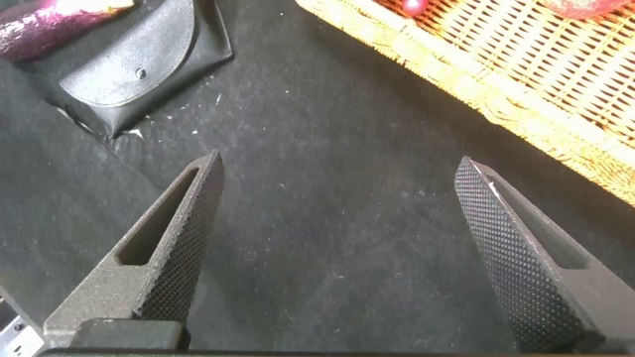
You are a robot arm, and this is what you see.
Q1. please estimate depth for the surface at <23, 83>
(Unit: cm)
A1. 37.9

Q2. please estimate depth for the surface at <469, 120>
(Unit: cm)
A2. 25.2

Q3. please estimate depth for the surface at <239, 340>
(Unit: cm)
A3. 30.1

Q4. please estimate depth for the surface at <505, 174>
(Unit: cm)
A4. 24.5

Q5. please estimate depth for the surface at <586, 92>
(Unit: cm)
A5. 23.0

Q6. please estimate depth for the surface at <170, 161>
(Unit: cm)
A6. 32.6

